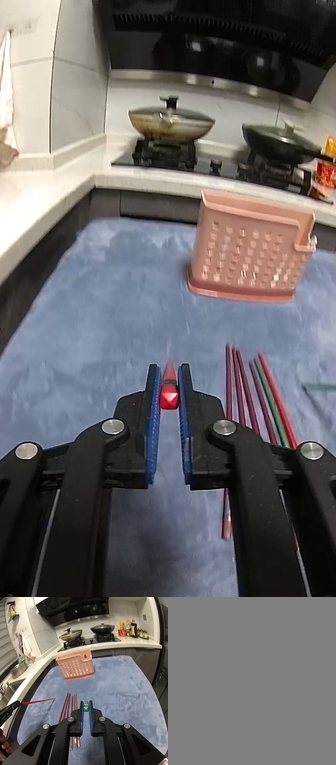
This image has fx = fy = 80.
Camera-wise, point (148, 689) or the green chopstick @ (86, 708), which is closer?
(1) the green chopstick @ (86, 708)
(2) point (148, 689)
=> 1
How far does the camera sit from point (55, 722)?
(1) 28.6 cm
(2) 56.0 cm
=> 1
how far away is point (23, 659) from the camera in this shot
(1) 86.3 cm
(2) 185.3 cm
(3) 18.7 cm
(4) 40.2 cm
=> 1
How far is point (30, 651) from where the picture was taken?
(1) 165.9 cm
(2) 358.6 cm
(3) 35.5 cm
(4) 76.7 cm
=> 4
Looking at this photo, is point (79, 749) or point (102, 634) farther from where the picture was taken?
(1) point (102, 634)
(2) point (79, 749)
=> 1
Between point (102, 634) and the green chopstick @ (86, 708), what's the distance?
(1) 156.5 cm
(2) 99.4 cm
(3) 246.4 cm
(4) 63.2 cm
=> 2
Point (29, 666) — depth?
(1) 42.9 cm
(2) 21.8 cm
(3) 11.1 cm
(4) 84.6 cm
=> 4
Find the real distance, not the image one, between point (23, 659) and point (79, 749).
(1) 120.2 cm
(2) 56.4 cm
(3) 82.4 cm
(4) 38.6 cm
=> 1
